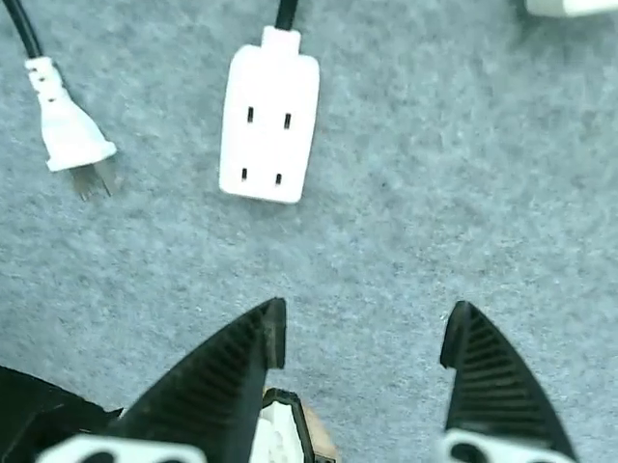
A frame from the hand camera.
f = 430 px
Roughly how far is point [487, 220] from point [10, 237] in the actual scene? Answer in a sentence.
Measured in 3D, the distance from point [487, 220] to point [10, 237] is 20.8 cm.
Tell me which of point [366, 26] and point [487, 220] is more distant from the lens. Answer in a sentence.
Out of point [366, 26] and point [487, 220], the one further from the camera is point [487, 220].
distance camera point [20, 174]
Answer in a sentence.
The camera sees point [20, 174] at a depth of 17.9 cm.
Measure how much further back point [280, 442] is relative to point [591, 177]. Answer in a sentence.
Compared with point [591, 177], point [280, 442] is farther from the lens by 7.7 cm.
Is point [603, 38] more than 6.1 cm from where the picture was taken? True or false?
True
